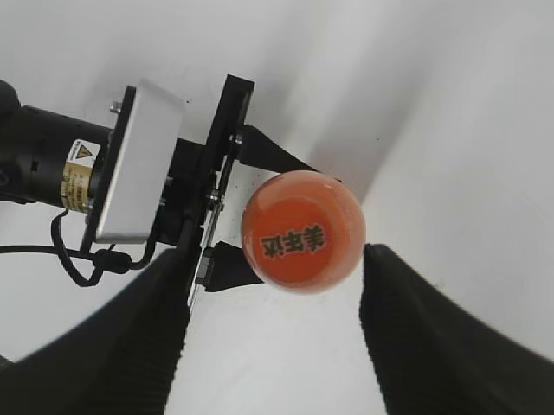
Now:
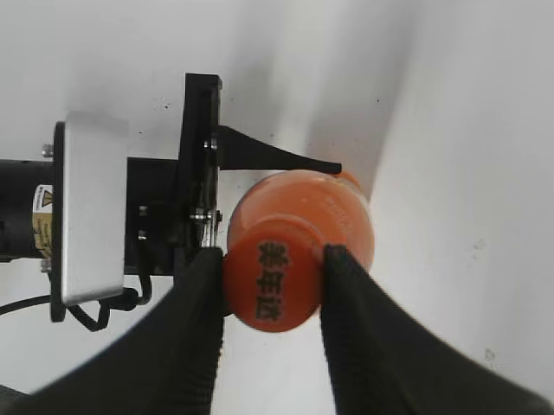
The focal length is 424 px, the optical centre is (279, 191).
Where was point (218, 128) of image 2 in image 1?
[244, 126]
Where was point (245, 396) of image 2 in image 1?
[198, 384]
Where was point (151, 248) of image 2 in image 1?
[165, 216]
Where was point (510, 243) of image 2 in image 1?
[467, 287]
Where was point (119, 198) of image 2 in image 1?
[164, 160]
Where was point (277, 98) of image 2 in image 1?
[290, 116]
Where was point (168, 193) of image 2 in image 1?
[191, 171]
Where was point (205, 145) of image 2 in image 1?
[230, 138]
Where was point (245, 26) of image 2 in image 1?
[276, 47]
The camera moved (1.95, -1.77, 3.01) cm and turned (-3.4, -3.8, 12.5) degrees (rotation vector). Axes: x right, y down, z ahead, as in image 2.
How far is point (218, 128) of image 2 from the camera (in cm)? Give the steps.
In image 1: (244, 126)
Lens distortion: small
Without the rotation = (244, 126) rotated by (3.4, 3.8, -12.5) degrees = (256, 107)
Disparity in x = 256 − 218 = 38 px
Pixels from centre = 256 − 279 = -23 px
Depth = (focal length × move right − pixels from centre × move ahead) / disparity = (424 × 1.95 − (-23) × 3.01) / 38 = (826.8 − (-69.23)) / 38 = 896.03 / 38 = 23.6 cm
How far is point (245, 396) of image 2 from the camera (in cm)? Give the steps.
In image 1: (198, 384)
Lens distortion: small
Without the rotation = (198, 384) rotated by (3.4, 3.8, -12.5) degrees = (268, 363)
Disparity in y = 363 − 396 = -33 px
Pixels from centre = 363 − 191 = 172 px
Depth = (focal length × move down − pixels from centre × move ahead) / disparity = (424 × (-1.77) − 172 × 3.01) / (-33) = (-750.48 − 517.72) / (-33) = -1268.2 / (-33) = 38.4 cm
